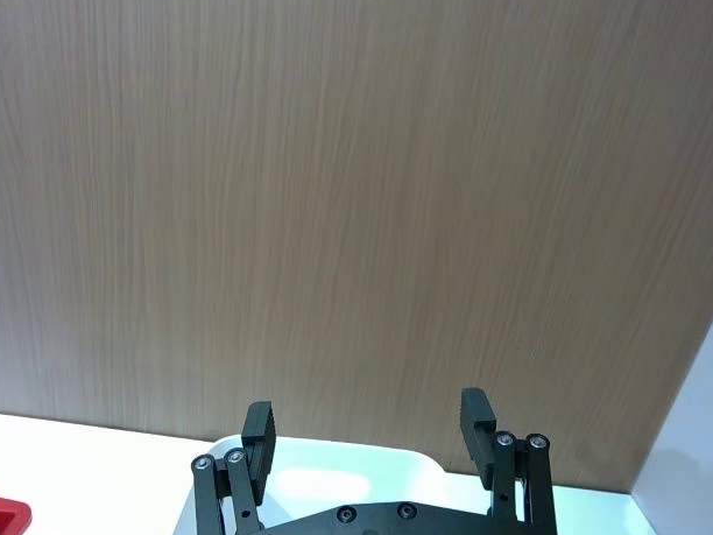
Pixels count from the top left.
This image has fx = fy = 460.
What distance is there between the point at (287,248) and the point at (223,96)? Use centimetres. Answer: Approx. 14.3 cm.
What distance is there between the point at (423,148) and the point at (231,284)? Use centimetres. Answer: Approx. 22.2 cm.
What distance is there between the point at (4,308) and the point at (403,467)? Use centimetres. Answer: Approx. 42.9 cm.
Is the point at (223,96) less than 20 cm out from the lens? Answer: Nope.
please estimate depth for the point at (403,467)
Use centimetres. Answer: Approx. 37.9 cm.
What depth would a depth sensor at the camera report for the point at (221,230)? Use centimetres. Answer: Approx. 42.6 cm.
